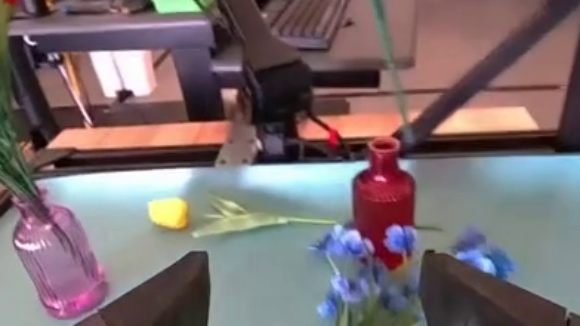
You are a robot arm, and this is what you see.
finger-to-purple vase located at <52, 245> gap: 387 millimeters.
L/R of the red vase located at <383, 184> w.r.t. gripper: Right.
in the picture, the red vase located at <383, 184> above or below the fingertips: Above.
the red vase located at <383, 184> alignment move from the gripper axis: Right by 88 millimeters and down by 90 millimeters.
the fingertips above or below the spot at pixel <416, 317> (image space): Above.
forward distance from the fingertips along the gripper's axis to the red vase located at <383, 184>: 315 millimeters.
